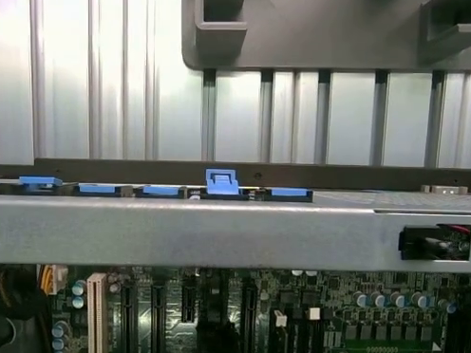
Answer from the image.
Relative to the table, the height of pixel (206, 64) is zero centimetres.
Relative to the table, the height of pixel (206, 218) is seventeen centimetres.
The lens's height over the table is twenty-six centimetres.
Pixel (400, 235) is seventeen centimetres above the table.
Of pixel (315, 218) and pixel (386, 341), pixel (315, 218) is higher.
